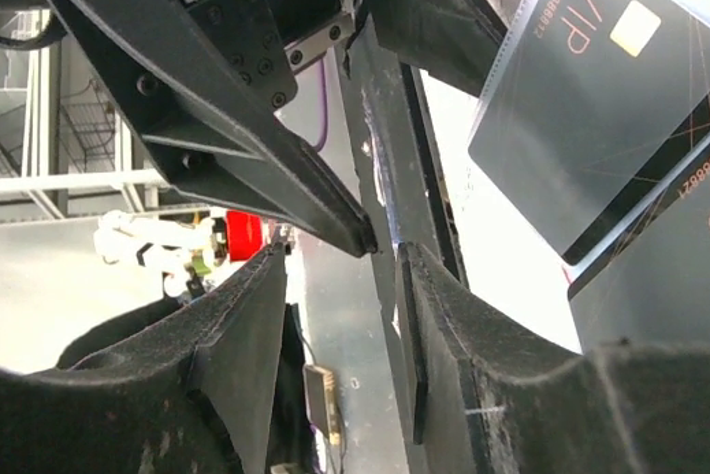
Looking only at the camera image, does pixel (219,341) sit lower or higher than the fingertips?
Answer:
In the camera image, pixel (219,341) appears lower than the fingertips.
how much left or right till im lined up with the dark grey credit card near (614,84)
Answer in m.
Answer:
Estimate: 0.069 metres to the right.
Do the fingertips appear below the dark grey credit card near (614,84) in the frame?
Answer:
Yes.
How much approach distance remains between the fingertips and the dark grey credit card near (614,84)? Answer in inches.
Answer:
Looks like 1.0 inches.
